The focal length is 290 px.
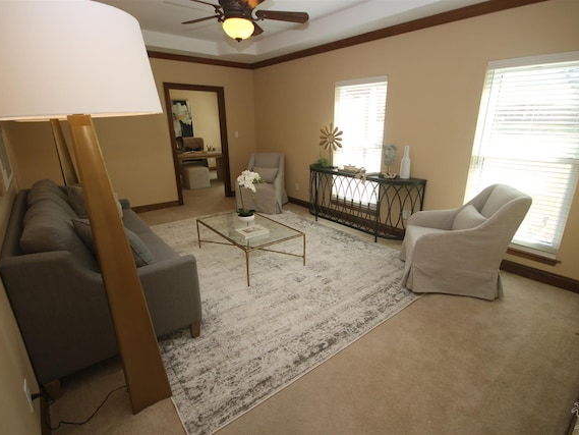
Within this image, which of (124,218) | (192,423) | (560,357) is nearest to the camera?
(192,423)

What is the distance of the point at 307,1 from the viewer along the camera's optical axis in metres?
3.15

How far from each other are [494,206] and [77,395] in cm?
316

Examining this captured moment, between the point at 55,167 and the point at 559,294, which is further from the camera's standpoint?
the point at 55,167

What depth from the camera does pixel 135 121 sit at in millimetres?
4640

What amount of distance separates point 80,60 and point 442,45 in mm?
3264

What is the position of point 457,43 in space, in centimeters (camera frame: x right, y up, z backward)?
(166, 171, -282)

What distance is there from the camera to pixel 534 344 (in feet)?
6.28

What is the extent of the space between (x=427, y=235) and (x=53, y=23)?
2.45m

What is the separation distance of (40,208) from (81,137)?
3.86ft

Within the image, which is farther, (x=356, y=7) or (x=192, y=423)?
(x=356, y=7)

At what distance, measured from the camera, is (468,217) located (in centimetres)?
246

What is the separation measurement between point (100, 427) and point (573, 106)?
3.81 meters

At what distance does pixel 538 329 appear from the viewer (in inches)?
80.7

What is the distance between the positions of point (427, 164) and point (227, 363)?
9.44 ft

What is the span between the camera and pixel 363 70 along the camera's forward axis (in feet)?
12.3

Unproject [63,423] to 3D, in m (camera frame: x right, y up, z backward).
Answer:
(-1.12, -1.02, -1.52)

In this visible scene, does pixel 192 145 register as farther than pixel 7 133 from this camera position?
Yes

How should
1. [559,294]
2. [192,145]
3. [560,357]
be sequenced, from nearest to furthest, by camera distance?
[560,357] → [559,294] → [192,145]

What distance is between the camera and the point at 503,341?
1.95m

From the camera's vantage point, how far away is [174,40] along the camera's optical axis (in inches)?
171

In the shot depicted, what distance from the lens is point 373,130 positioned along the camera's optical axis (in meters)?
3.85

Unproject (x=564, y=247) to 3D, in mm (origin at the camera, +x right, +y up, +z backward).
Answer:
(2415, -259, -2473)
